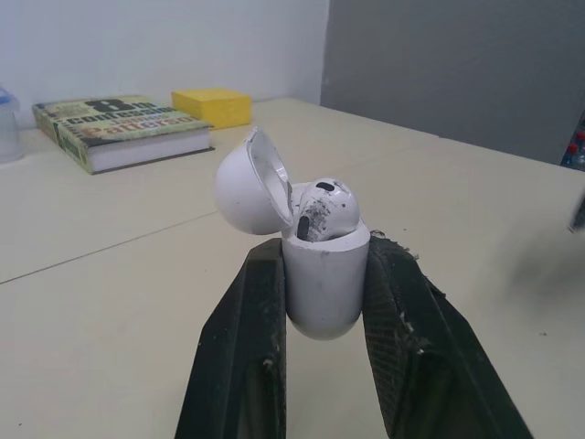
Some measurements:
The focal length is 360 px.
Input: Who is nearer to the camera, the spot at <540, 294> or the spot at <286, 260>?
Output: spot at <286, 260>
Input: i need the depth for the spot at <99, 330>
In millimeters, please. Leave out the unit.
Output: 204
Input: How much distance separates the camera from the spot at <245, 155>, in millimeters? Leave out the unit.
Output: 75
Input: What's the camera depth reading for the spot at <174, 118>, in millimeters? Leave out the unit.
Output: 501
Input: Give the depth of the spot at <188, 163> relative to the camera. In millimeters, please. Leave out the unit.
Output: 444
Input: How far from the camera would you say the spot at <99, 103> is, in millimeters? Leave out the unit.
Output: 548
